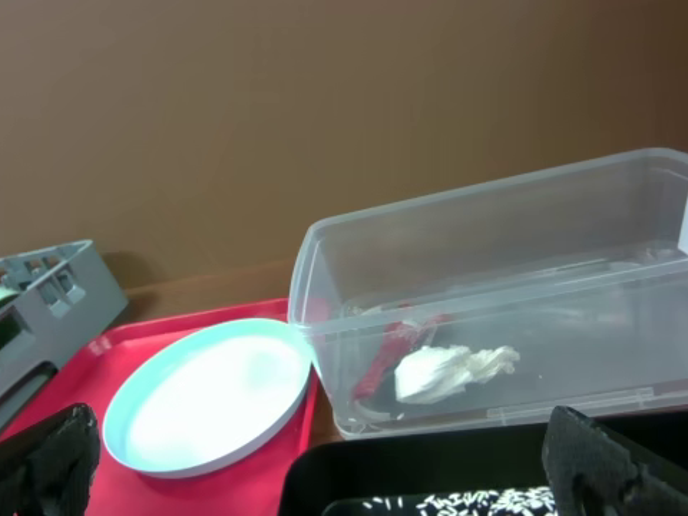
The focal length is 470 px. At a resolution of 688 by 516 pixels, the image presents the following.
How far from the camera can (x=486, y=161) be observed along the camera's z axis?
572 mm

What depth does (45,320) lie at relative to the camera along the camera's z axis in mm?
497

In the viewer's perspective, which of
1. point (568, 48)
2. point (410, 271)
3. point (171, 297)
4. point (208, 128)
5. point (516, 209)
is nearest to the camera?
point (516, 209)

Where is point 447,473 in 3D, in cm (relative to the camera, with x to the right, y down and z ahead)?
(6.0, 12.6, 27.3)

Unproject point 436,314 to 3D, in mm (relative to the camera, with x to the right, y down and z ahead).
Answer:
(54, 33, 276)

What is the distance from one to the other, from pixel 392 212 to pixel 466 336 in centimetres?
16.8

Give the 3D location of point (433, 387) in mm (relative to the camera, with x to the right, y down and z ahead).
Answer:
(59, 87, 314)

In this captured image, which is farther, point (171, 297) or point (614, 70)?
point (171, 297)

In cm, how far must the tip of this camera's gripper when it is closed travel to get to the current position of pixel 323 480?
20.8

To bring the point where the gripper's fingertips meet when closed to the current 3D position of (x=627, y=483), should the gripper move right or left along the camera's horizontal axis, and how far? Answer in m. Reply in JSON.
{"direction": "right", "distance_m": 0.048}

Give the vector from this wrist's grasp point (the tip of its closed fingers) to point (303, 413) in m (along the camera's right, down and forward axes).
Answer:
(-0.027, 0.086, 0.266)

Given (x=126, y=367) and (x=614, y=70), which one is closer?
(x=126, y=367)

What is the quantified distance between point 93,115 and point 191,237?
0.647 ft

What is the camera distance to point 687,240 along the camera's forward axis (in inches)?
15.11

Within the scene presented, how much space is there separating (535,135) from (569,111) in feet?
0.144

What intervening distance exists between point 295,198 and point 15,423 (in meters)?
0.389

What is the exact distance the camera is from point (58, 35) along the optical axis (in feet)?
1.750

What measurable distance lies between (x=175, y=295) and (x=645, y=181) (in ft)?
1.791

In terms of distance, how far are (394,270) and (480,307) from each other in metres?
0.191

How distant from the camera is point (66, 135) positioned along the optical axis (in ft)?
1.926

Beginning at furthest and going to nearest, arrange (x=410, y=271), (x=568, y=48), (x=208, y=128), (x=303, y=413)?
(x=208, y=128) → (x=568, y=48) → (x=410, y=271) → (x=303, y=413)

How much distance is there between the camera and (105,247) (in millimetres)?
657

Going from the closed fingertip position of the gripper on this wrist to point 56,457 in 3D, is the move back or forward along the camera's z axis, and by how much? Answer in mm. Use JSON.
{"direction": "back", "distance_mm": 17}

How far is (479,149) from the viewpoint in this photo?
567 mm

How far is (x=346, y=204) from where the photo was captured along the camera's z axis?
0.606 m

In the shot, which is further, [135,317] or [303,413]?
[135,317]

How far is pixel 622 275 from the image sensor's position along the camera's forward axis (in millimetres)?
260
